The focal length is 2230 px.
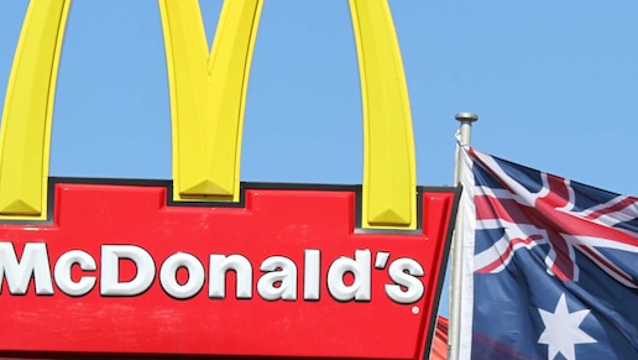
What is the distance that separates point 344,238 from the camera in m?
14.4

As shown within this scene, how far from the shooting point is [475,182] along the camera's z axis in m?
19.7

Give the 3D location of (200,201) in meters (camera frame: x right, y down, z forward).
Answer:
(-0.77, 0.14, 14.46)

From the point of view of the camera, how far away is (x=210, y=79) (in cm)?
1463

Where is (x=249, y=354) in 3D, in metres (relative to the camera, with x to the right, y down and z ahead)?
(-0.45, 1.12, 14.30)

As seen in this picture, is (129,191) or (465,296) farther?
(465,296)

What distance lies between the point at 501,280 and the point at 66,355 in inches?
236

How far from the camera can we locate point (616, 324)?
19.4 meters

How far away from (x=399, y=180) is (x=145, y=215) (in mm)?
1662

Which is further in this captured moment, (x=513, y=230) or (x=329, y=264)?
(x=513, y=230)

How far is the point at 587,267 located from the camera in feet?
64.3

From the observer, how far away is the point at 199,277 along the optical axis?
47.0 ft

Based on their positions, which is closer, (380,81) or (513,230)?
(380,81)

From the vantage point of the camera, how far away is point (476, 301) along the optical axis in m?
19.3

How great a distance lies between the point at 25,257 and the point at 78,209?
1.50 ft

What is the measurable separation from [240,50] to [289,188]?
3.17ft

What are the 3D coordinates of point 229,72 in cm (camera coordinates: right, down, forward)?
(-59, -71, 1461)

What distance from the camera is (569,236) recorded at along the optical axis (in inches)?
769

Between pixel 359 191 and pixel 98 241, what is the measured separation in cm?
171

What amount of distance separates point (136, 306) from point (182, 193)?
0.79m

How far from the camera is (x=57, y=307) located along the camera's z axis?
14306 millimetres
